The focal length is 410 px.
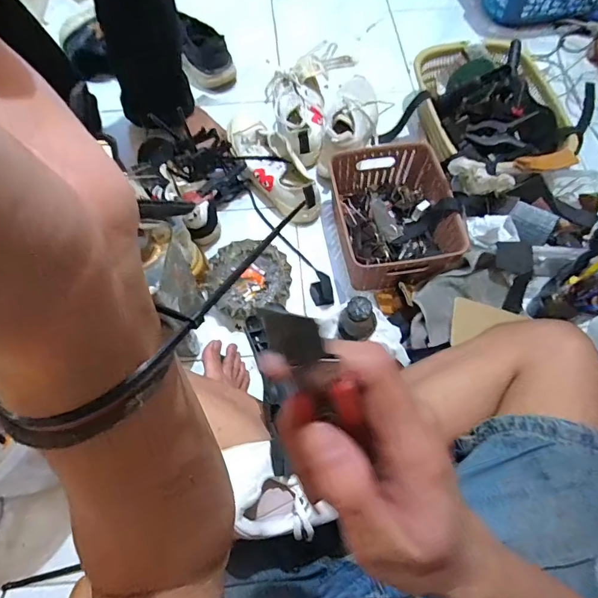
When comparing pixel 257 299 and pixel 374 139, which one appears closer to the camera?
pixel 257 299

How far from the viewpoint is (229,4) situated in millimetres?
1096

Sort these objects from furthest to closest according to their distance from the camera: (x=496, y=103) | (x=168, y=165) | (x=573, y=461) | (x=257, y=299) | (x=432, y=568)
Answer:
(x=496, y=103) → (x=168, y=165) → (x=257, y=299) → (x=573, y=461) → (x=432, y=568)

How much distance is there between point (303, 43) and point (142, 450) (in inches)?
44.18

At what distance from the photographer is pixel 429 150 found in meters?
0.732

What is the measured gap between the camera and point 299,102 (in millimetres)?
835

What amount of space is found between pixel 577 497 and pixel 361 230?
479 mm

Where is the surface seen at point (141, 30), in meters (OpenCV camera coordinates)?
(-0.254, -0.431, 0.673)

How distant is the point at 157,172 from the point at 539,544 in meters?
0.805

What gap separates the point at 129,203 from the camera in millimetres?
107

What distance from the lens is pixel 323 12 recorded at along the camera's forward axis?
107.7 cm

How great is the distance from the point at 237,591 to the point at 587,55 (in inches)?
47.28

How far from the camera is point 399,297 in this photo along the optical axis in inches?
27.87

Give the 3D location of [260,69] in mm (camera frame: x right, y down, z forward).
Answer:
(-90, -538, 980)

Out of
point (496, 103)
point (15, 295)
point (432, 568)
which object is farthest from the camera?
point (496, 103)

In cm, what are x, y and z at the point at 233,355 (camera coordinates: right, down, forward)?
(-10.3, 8.9, 63.7)

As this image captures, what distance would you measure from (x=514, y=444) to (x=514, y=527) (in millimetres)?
83

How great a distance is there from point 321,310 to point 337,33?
0.749 metres

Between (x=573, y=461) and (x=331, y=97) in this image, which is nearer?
(x=573, y=461)

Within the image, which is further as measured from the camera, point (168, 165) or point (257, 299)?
point (168, 165)

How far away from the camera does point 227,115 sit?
92.5 centimetres

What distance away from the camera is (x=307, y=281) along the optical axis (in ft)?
2.408

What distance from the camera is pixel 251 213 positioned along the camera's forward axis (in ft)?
2.576
